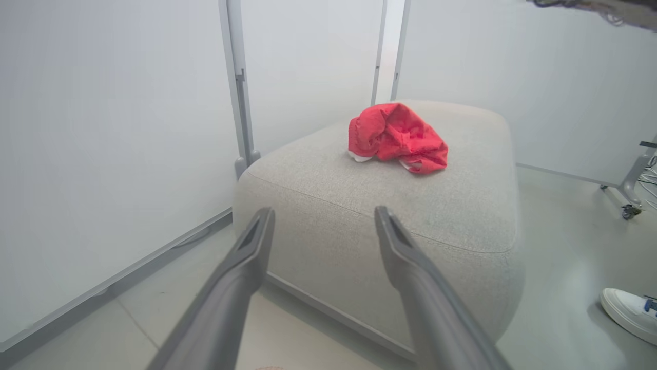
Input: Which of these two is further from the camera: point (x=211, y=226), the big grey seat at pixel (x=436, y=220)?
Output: Point (x=211, y=226)
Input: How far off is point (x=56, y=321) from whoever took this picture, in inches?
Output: Approximately 21 in
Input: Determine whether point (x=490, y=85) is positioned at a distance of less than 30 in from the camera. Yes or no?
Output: No
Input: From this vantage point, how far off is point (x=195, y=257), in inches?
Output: Approximately 29 in
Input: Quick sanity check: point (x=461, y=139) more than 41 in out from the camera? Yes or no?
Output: No
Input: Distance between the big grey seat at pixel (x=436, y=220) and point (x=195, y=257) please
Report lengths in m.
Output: Approximately 0.68 m
